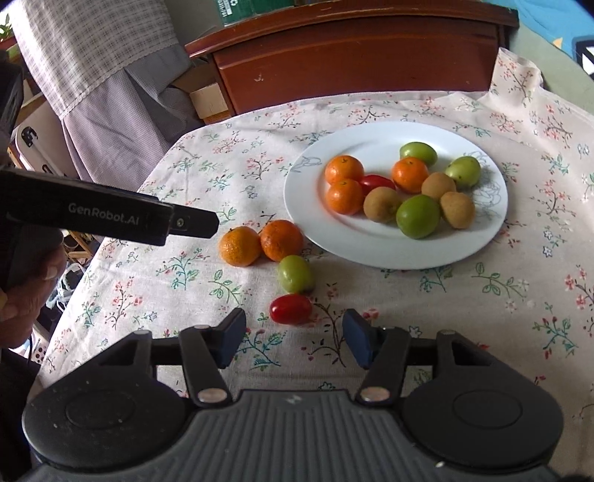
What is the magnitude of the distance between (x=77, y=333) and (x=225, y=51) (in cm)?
41.9

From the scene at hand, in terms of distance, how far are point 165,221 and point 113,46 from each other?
0.59 metres

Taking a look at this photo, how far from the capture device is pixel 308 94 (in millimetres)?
374

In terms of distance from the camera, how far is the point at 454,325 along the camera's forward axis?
0.466ft

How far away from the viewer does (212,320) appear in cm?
19.3

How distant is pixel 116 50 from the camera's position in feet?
1.25

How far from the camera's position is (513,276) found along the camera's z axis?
0.478ft

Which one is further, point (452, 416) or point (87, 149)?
point (87, 149)

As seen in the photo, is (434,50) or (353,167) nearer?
(353,167)

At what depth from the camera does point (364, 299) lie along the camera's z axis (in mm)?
173

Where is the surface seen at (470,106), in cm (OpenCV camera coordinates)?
(24.5, -19.6, 28.3)

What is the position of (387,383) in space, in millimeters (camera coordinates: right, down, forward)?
(24, 34, 61)

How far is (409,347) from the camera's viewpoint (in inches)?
3.12

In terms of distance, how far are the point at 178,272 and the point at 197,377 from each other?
0.19 meters

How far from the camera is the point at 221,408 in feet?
0.17

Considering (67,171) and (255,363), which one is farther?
(67,171)

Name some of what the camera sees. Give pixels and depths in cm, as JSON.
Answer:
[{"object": "desk", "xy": [483, 334], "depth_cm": 13.1}, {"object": "plate", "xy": [371, 252], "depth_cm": 18.2}]

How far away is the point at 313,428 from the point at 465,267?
0.545 ft
